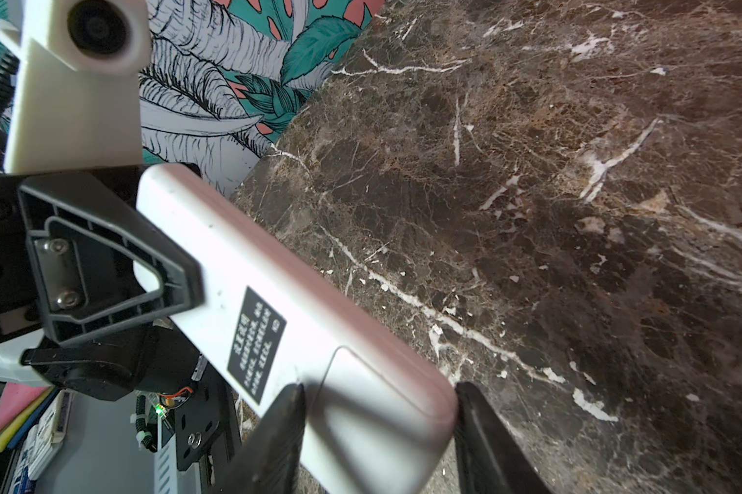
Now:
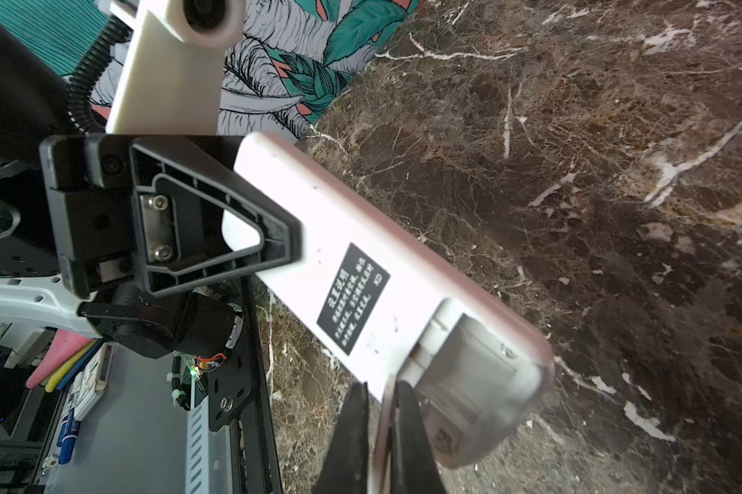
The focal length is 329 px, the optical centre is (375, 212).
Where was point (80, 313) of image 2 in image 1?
[23, 362]
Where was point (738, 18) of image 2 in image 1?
[647, 26]
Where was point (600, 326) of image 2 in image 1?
[548, 318]
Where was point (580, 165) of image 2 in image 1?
[523, 167]
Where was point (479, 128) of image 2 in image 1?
[431, 137]
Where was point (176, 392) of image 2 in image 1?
[142, 434]
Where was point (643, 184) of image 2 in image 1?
[578, 181]
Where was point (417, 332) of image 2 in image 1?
moved
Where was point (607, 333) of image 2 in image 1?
[554, 325]
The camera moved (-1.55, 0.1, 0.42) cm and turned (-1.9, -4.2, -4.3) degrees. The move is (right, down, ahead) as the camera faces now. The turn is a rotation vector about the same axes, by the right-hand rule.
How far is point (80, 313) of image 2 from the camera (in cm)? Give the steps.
Match in image 1: (23, 362)
Lens distortion: small, but non-square pixels can throw off triangulation
Estimated depth ≈ 29.3 cm
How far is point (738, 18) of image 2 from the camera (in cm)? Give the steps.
Match in image 1: (647, 26)
Lens distortion: small, but non-square pixels can throw off triangulation
Estimated depth ≈ 23.2 cm
